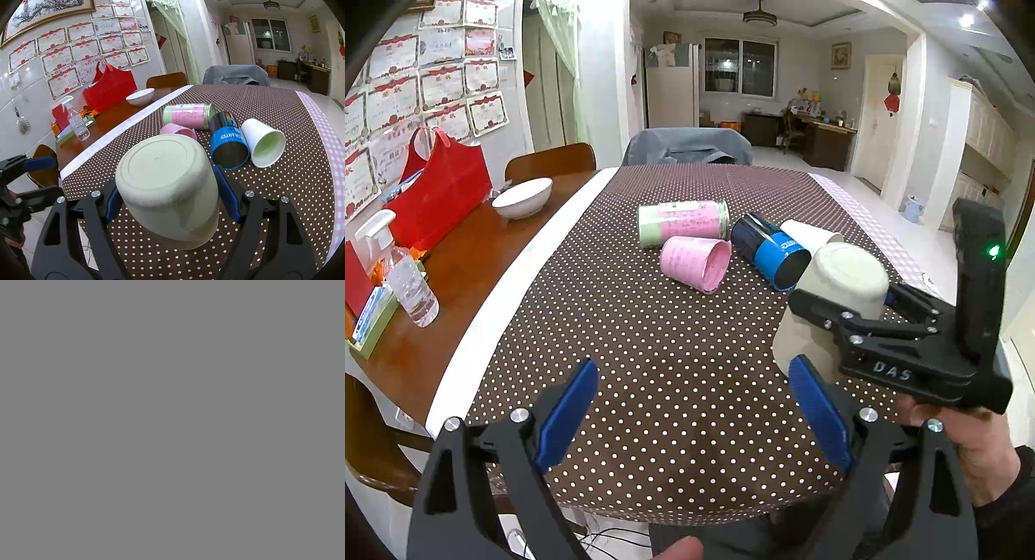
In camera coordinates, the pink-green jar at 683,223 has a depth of 14.6 in.
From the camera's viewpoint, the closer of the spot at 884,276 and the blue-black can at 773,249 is the spot at 884,276.
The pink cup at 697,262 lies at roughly 11.9 in from the camera.
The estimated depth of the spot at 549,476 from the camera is 6.3 in.
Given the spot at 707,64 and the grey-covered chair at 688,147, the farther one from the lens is the spot at 707,64.
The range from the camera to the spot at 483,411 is 7.7 in.
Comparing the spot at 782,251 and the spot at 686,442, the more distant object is the spot at 782,251.
